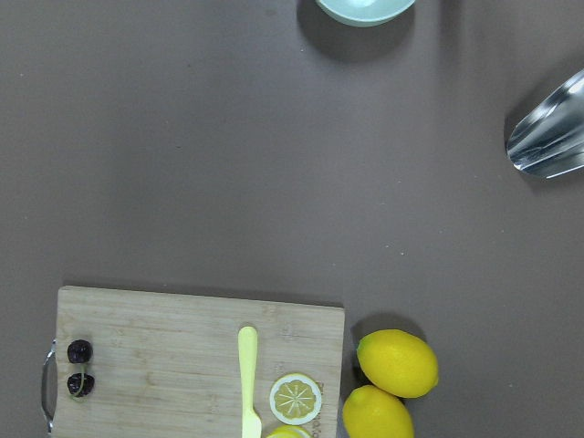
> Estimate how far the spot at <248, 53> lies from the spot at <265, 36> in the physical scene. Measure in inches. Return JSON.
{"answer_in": 1.1}
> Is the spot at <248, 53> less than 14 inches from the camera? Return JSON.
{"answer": false}
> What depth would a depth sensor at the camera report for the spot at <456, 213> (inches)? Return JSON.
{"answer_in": 19.2}
